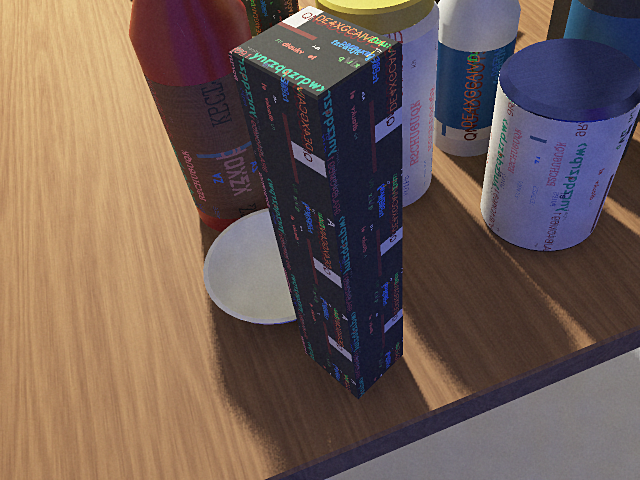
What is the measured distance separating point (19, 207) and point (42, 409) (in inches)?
7.37

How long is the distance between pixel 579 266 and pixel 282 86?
257 mm

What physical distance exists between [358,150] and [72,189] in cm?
33.8

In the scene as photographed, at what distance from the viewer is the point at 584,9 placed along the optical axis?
1.105 ft

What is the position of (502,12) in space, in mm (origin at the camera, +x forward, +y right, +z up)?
(351, 112, 140)

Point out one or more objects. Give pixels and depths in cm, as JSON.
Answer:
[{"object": "box", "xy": [332, 182], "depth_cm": 19.2}]

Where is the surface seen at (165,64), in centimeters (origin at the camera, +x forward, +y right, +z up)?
(30.5, -8.2, 9.4)

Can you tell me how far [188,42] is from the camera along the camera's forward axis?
0.30m

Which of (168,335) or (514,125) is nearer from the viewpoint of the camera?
(514,125)

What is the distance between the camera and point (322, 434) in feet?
0.99

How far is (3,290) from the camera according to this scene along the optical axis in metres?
0.40

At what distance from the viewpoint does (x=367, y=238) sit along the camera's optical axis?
228 millimetres

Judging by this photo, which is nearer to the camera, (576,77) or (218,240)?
(576,77)

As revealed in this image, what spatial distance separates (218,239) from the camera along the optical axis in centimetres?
37.3

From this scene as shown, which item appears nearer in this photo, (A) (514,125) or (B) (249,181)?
(A) (514,125)

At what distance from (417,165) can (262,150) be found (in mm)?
183

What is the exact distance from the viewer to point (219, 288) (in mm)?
356

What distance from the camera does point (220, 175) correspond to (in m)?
0.36
